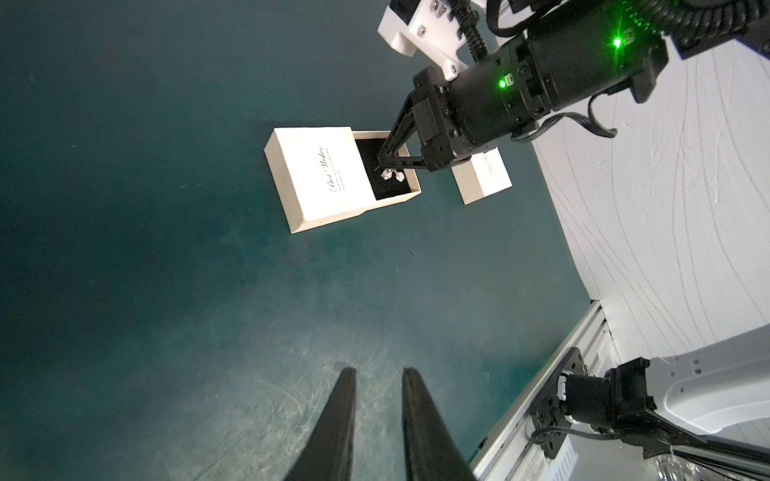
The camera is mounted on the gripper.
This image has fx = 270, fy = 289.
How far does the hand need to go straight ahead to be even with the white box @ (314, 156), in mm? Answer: 175 mm
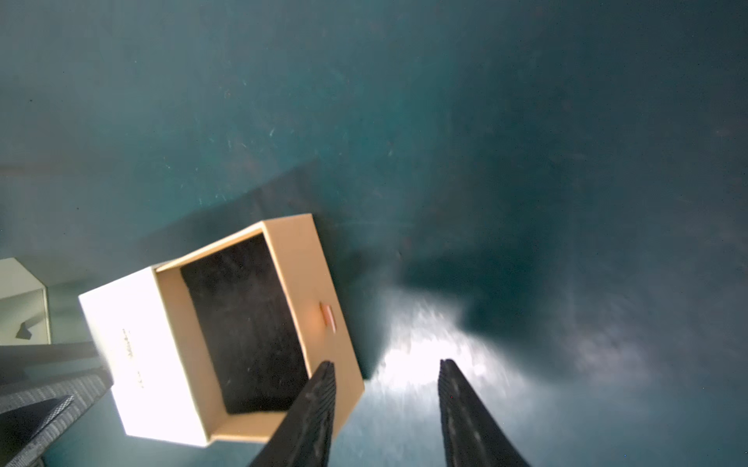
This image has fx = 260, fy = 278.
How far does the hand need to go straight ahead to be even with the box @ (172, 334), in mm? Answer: 35 mm
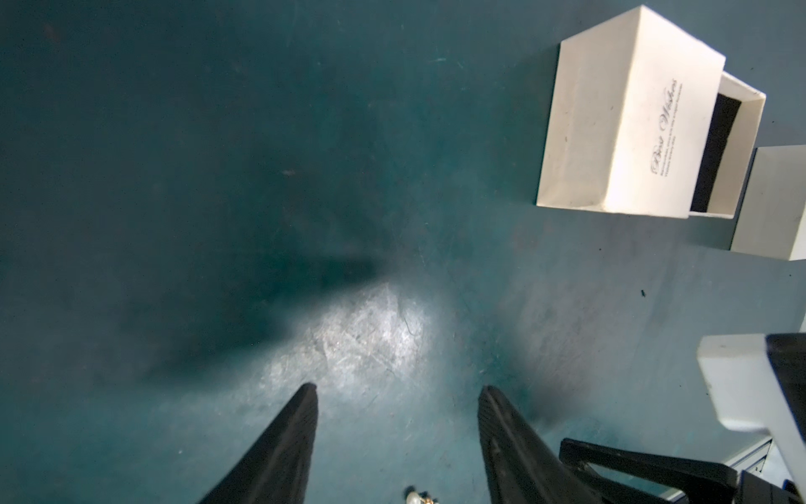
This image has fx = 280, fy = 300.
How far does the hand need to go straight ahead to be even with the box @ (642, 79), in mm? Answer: 76 mm
